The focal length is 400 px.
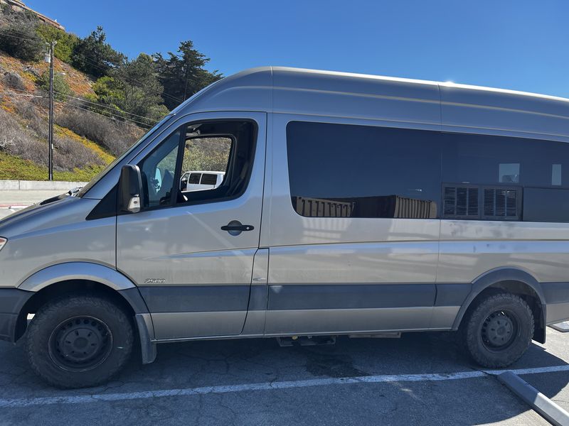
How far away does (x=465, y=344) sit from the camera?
13.0 feet

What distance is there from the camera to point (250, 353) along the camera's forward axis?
407 centimetres

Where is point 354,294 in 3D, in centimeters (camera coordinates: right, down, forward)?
(63, 73, 355)

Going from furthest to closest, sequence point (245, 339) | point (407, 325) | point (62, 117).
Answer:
point (62, 117) > point (245, 339) > point (407, 325)

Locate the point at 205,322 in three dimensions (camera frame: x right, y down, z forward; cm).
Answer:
(-67, 93, 336)

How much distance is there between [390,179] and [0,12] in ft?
180

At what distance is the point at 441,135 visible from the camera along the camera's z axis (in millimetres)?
3701

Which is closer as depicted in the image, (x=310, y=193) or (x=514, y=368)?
(x=310, y=193)

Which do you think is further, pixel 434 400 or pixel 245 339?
pixel 245 339

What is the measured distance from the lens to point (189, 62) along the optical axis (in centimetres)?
4859

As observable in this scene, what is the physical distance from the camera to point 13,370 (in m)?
3.51

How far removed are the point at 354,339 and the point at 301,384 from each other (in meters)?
1.24

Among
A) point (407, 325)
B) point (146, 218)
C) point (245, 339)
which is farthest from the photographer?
point (245, 339)

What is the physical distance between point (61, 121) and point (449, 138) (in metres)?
39.0

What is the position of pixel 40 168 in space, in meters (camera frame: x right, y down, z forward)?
(-16.89, -3.07, 27.47)

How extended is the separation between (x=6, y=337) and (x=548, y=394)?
15.1 ft

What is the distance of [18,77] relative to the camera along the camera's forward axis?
34.6 metres

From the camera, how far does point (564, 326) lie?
15.2 feet

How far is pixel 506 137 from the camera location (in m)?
3.84

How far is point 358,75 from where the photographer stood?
11.8ft

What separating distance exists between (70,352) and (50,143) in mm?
26408

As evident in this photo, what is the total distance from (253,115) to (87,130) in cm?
3770
